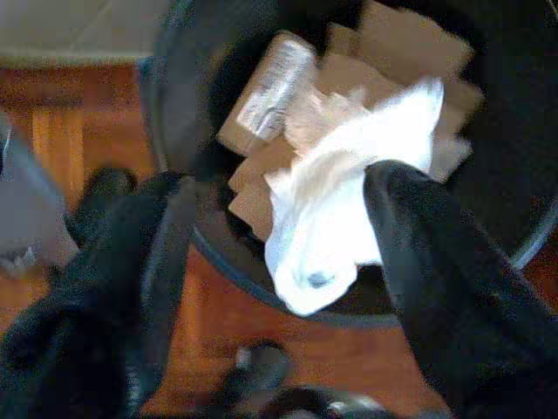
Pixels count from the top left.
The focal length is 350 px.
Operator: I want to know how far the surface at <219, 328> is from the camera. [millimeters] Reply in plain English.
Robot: It's 553 mm away.
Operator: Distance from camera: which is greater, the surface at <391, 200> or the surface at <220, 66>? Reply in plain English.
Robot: The farther one is the surface at <220, 66>.
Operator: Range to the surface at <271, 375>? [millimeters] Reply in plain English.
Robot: About 543 mm from the camera.
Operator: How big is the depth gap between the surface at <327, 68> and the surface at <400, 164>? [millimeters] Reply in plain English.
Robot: 240 mm farther.
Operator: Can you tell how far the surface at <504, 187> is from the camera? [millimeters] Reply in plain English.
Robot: Its depth is about 270 mm.
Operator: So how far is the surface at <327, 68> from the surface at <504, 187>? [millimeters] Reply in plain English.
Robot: 182 mm
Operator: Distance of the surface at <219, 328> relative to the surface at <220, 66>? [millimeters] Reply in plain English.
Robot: Estimated: 400 mm.
